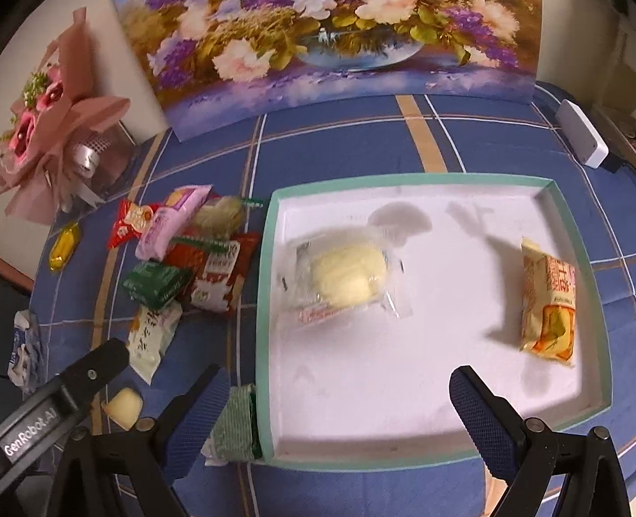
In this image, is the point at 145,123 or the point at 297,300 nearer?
the point at 297,300

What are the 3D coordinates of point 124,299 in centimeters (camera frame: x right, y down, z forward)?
(-24.5, 4.3, 27.8)

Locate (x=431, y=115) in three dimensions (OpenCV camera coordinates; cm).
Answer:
(14.5, -19.3, 30.4)

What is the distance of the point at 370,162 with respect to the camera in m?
0.282

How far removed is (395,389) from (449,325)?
0.214 feet

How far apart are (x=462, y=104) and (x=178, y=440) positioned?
1.464 feet

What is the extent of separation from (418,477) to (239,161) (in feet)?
1.258

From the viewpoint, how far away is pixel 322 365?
19.9cm

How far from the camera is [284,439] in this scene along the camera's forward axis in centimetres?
17.9

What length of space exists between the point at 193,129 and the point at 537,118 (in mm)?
542

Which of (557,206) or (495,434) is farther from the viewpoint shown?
(557,206)

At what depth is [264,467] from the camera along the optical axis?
171 millimetres

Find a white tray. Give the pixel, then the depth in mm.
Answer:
[421, 179], 231 mm

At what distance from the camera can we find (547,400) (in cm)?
14.2

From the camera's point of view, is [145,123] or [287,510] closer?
[287,510]

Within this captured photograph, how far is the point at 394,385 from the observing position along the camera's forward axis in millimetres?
181

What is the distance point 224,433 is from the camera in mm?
164

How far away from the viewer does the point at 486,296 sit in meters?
0.193
